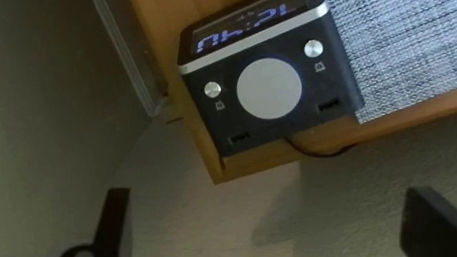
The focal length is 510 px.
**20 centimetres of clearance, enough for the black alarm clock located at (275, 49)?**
Yep

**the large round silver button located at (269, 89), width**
3.9 centimetres

